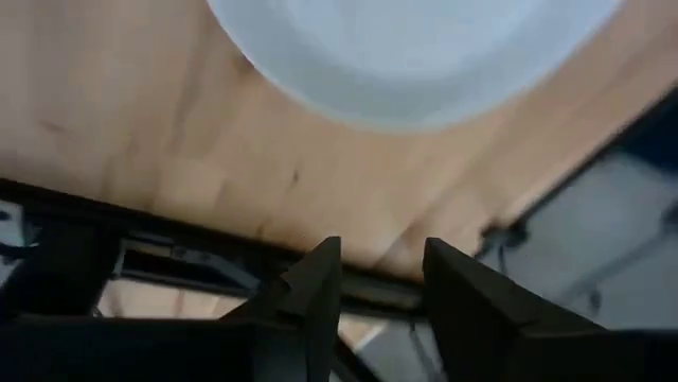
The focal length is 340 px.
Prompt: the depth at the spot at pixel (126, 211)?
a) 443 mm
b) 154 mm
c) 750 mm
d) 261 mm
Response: d) 261 mm

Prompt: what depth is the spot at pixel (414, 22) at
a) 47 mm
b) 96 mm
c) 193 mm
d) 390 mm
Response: c) 193 mm

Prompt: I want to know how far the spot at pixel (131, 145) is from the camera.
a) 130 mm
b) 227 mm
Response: b) 227 mm

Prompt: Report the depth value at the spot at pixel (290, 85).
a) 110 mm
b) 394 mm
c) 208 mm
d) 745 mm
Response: c) 208 mm

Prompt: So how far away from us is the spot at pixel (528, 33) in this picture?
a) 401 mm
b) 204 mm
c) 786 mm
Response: b) 204 mm

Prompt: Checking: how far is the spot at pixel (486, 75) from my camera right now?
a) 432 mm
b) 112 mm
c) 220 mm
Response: c) 220 mm

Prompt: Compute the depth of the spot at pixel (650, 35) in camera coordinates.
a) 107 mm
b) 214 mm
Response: b) 214 mm

